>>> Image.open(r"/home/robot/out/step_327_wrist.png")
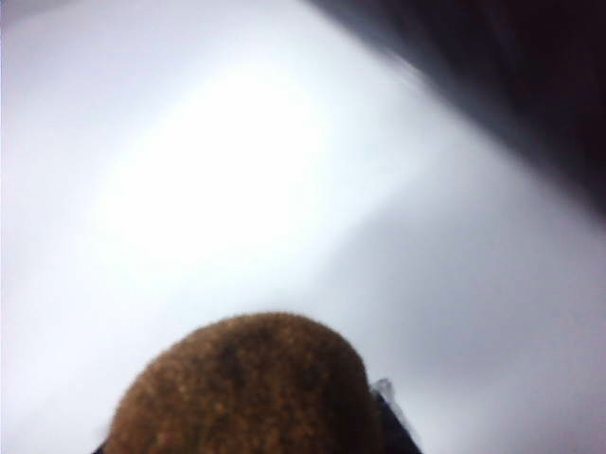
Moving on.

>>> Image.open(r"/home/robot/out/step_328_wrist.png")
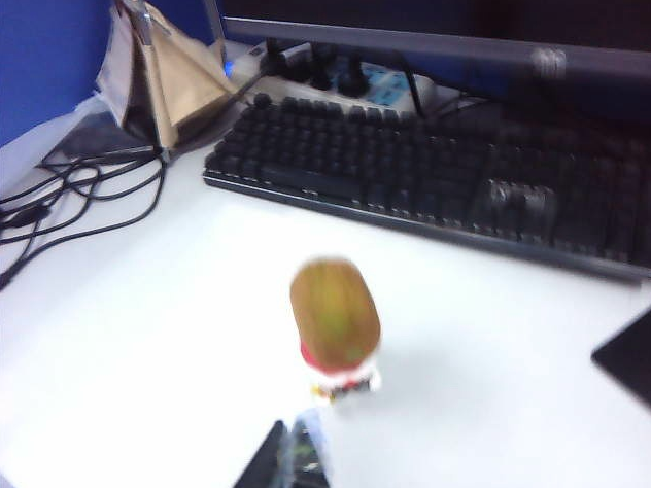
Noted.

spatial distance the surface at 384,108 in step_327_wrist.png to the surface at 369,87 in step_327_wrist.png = 0.013 m.
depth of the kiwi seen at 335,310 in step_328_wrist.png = 0.261 m.
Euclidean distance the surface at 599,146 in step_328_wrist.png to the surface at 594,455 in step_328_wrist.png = 0.268 m.
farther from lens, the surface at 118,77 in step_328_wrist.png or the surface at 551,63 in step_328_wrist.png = The surface at 118,77 in step_328_wrist.png.
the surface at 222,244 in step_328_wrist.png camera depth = 0.459 m.
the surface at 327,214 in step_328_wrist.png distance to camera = 0.473 m.
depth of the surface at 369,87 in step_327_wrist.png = 0.194 m.
